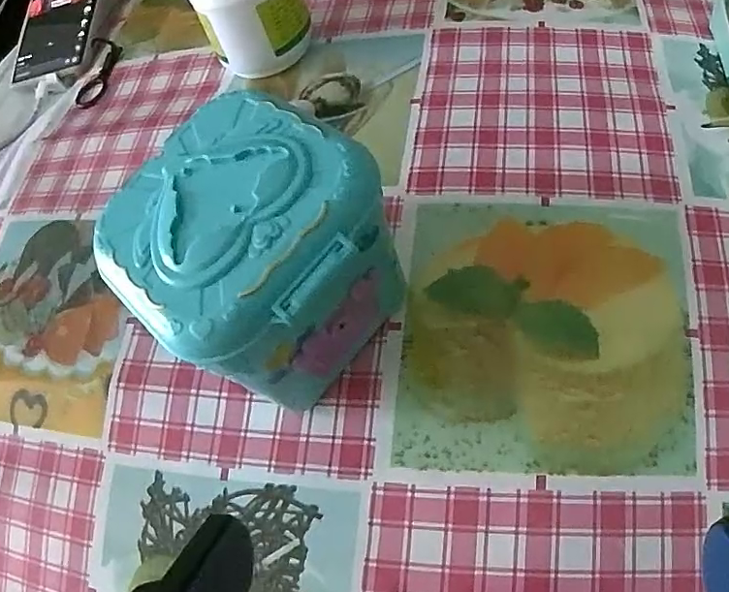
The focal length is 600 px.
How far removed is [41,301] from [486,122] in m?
0.242

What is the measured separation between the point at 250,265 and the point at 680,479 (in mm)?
159

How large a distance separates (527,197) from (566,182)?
0.019 m

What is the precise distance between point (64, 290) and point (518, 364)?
226mm

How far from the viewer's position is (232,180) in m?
0.170

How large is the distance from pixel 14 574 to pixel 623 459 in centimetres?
27.1

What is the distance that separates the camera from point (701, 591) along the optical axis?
0.160 m

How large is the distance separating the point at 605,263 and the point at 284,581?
0.175m

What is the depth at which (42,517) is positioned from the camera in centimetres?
23.1

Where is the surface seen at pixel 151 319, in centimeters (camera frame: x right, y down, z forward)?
(-6.1, 0.5, 16.3)

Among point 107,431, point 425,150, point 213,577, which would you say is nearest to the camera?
point 213,577

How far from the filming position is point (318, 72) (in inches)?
12.61

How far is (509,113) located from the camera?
0.892 feet

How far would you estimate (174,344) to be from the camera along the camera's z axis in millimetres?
159

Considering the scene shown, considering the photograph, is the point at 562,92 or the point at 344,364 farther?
the point at 562,92

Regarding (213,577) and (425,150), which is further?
(425,150)

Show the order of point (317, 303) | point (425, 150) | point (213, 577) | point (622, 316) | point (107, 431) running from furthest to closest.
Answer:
point (425, 150)
point (107, 431)
point (622, 316)
point (317, 303)
point (213, 577)

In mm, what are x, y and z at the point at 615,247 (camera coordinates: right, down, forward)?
(101, -21, 227)

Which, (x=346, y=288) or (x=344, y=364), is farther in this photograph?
(x=344, y=364)

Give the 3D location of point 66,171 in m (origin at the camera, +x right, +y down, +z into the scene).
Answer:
(-0.183, -0.078, 0.324)

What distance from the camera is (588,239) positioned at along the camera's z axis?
23.1 centimetres

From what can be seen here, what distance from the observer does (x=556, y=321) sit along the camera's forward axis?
21.9 cm

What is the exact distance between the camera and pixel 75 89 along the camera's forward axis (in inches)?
14.52
